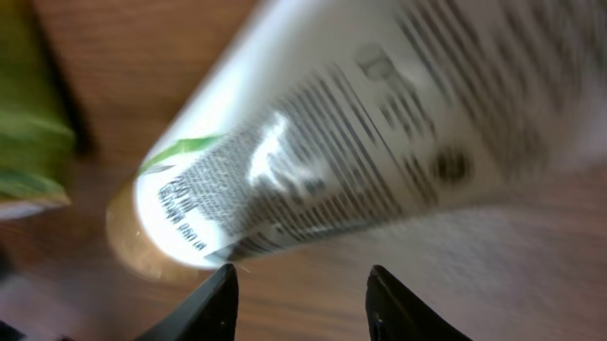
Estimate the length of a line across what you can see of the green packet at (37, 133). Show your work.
Physical size: about 8.7 cm
Opposite edges: (37, 31), (37, 211)
Size in pixels = 211 - 31 = 180 px
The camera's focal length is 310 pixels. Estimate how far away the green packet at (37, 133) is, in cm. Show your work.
Depth = focal length * physical size / size in pixels = 310 * 8.7 / 180 = 15.0 cm
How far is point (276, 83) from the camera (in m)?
0.093
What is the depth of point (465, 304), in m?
0.116
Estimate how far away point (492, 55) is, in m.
0.077
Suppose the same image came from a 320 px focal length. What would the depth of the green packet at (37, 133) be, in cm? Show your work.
Depth = focal length * physical size / size in pixels = 320 * 8.7 / 180 = 15.5 cm
